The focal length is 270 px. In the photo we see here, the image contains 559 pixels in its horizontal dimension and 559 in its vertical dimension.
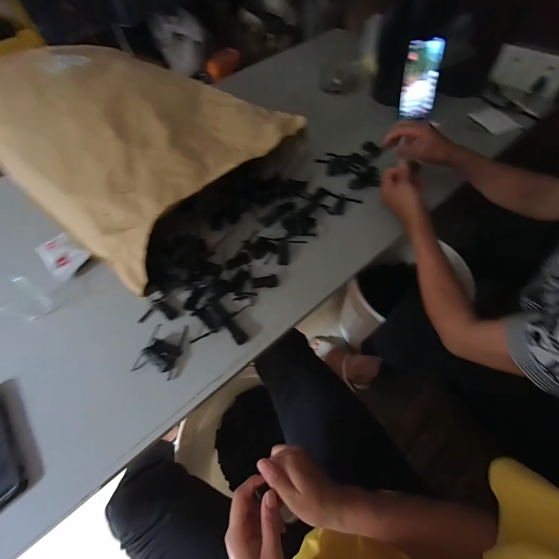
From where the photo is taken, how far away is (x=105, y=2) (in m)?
1.33

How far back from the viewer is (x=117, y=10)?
1.38 metres

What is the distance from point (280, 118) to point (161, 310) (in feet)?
1.47

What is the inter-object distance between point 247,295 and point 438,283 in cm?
32.0

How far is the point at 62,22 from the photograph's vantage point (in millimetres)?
1335

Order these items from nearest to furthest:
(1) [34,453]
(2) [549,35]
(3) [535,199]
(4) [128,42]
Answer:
(1) [34,453] → (3) [535,199] → (2) [549,35] → (4) [128,42]

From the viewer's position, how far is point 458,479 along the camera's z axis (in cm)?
51.9

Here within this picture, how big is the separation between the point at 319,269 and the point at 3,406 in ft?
1.75

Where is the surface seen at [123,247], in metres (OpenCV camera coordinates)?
(-0.242, -0.050, 0.419)

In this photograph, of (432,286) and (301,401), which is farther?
(301,401)

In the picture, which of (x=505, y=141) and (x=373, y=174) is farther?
(x=505, y=141)

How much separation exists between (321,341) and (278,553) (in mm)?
692

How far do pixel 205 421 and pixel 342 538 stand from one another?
399mm

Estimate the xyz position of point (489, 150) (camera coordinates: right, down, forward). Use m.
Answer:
(0.522, -0.320, 0.670)

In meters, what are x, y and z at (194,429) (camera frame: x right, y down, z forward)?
(-0.191, 0.337, 0.604)

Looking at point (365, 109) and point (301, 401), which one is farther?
point (365, 109)

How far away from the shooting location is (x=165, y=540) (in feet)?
1.37

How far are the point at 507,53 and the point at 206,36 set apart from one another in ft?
5.20

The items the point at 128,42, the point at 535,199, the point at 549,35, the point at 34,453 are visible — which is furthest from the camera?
the point at 128,42

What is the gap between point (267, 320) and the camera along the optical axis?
44.3cm

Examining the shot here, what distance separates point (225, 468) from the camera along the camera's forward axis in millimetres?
727

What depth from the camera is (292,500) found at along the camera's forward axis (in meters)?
0.31

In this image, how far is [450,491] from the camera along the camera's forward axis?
521 millimetres
